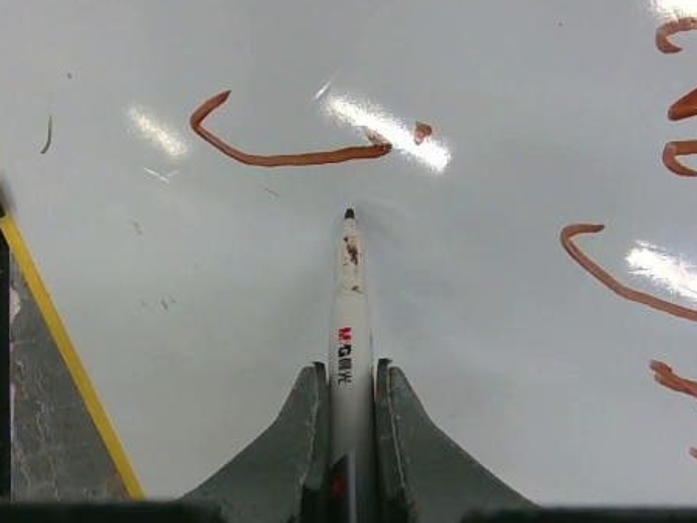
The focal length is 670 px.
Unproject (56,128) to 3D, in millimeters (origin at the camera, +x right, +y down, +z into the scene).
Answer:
(-88, -40, 209)

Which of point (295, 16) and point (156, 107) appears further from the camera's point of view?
point (156, 107)

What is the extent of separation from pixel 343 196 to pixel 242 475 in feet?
0.373

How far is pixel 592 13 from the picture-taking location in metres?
0.154

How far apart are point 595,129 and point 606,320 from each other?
0.051 meters

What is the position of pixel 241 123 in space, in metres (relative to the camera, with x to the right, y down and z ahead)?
(-0.029, -0.038, 0.190)

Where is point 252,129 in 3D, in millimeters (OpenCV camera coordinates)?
(-26, -36, 190)

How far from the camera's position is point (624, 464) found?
0.193 meters

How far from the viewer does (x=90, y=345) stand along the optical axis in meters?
0.238

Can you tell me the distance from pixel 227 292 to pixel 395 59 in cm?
8.8

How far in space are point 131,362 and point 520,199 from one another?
0.145 m

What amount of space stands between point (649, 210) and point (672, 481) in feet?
0.276

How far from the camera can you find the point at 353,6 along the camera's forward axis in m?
0.169

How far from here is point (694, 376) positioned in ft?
0.582

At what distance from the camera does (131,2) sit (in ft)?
0.612

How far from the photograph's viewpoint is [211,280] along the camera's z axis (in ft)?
0.697

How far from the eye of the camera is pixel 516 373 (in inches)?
7.59

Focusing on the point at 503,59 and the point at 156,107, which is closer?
the point at 503,59

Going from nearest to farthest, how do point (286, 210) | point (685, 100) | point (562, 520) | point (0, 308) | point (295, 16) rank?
point (562, 520) < point (685, 100) < point (295, 16) < point (286, 210) < point (0, 308)

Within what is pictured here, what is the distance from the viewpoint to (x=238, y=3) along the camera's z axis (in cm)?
17.8

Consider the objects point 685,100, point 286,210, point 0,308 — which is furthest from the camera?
point 0,308

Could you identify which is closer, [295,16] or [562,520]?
[562,520]

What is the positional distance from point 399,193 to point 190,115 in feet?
0.209
